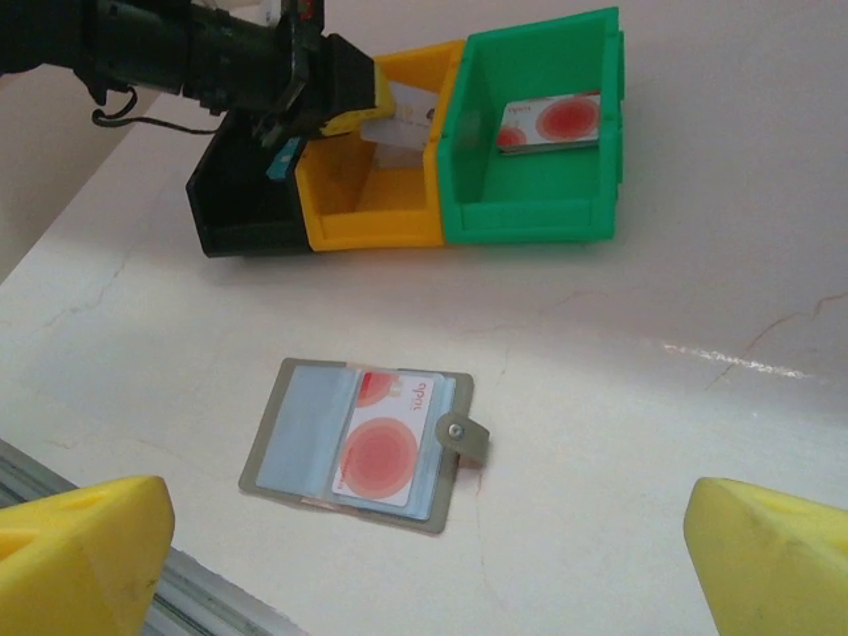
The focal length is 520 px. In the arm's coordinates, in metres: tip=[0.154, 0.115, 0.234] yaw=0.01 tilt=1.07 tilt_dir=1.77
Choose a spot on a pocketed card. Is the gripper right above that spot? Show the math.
Pocketed card: pixel (378, 457)
Where the gripper would land: (564, 602)
Gap right in the image ≈ -0.107 m
Gap up in the image ≈ 0.086 m
Image right, in the arm's axes = (cos(yaw), sin(yaw)) = (cos(0.01), sin(0.01)) = (1.000, 0.010)
Image up, in the arm's axes = (-sin(yaw), cos(yaw)) = (-0.010, 1.000)
Move = gap right × image right + gap up × image up = -0.107 × (1.000, 0.010) + 0.086 × (-0.010, 1.000) = (-0.108, 0.085) m
New position = tip + move = (0.154, 0.115) + (-0.108, 0.085) = (0.046, 0.200) m
Distance to move = √((-0.108)² + 0.085²) = 0.137 m
Lined up (within 0.02 m)? 0.137 ≥ 0.02, so no
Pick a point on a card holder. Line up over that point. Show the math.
Card holder: pixel (331, 440)
Where the gripper would land: (564, 602)
Gap right in the image ≈ -0.144 m
Gap up in the image ≈ 0.101 m
Image right, in the arm's axes = (cos(yaw), sin(yaw)) = (cos(0.01), sin(0.01)) = (1.000, 0.010)
Image up, in the arm's axes = (-sin(yaw), cos(yaw)) = (-0.010, 1.000)
Move = gap right × image right + gap up × image up = -0.144 × (1.000, 0.010) + 0.101 × (-0.010, 1.000) = (-0.145, 0.100) m
New position = tip + move = (0.154, 0.115) + (-0.145, 0.100) = (0.009, 0.215) m
Distance to move = √((-0.145)² + 0.100²) = 0.176 m
Lined up before moving (within 0.02 m)? 0.176 ≥ 0.02, so no
